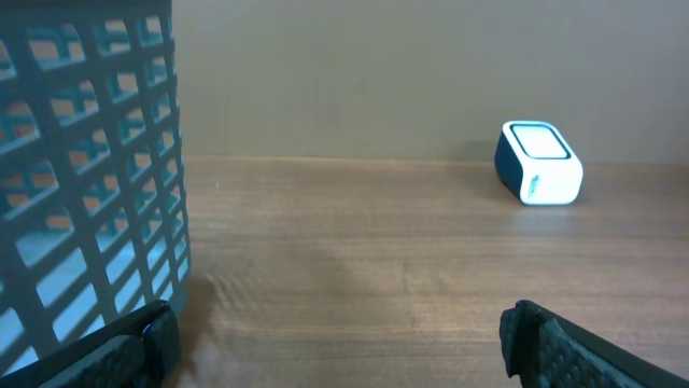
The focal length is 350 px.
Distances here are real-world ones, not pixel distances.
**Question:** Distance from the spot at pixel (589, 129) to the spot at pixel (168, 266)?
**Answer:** 69.1 cm

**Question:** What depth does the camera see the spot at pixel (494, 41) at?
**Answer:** 54.3 cm

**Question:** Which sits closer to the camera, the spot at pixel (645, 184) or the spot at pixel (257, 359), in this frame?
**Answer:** the spot at pixel (257, 359)

